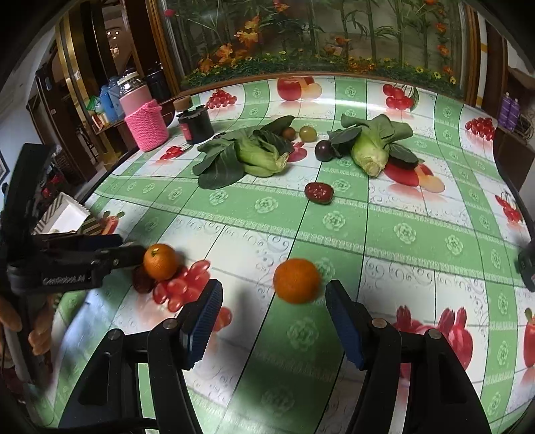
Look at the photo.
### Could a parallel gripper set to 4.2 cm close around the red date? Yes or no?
yes

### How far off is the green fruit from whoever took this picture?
26.4 cm

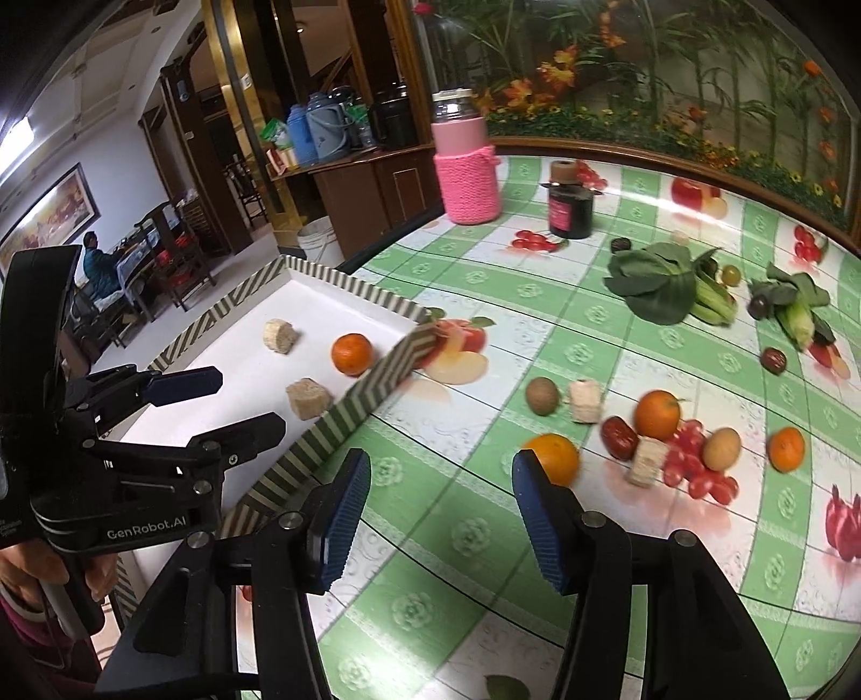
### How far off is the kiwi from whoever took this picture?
19.3 cm

